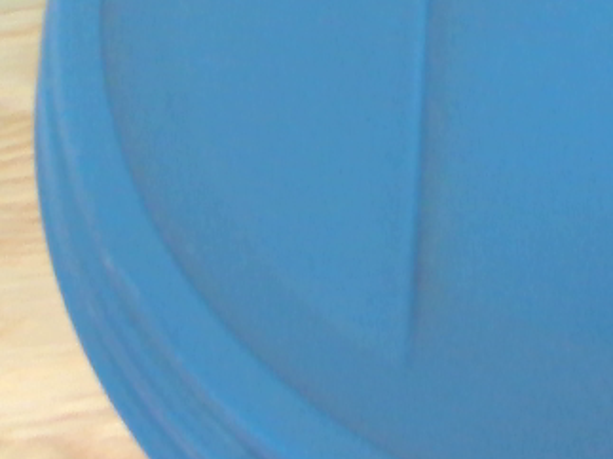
- pixel [10, 346] observed depth (cm): 32.2
- range to pixel [14, 99] (cm): 35.5
- sensor-to-pixel [61, 315] distance (cm): 32.3
- pixel [109, 425] depth (cm): 30.9
- pixel [61, 315] ↔ pixel [10, 346] distance (cm): 1.6
- d(pixel [109, 425], pixel [14, 99]) (cm): 10.9
